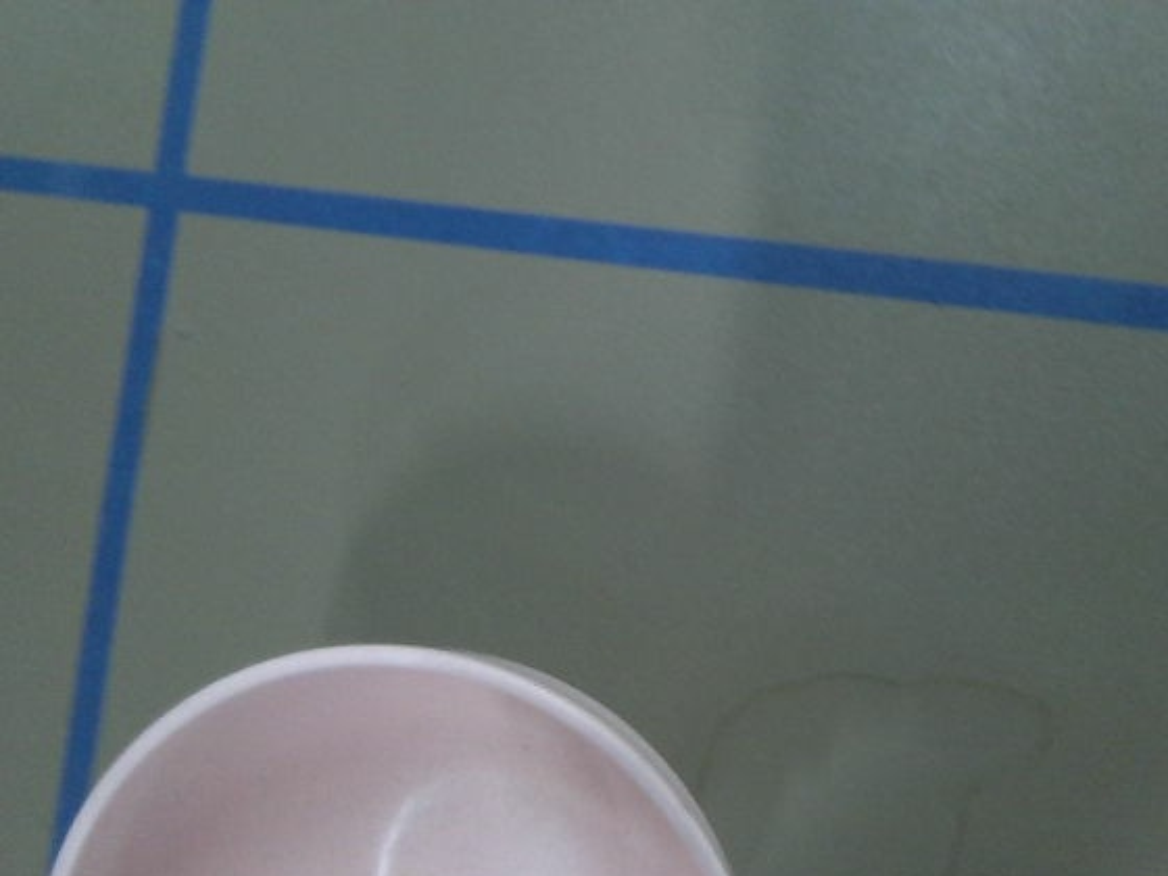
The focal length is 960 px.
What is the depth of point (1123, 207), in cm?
21.6
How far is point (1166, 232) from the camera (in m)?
0.214
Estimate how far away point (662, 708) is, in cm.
23.4
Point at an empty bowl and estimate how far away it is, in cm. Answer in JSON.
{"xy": [376, 833], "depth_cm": 20.4}
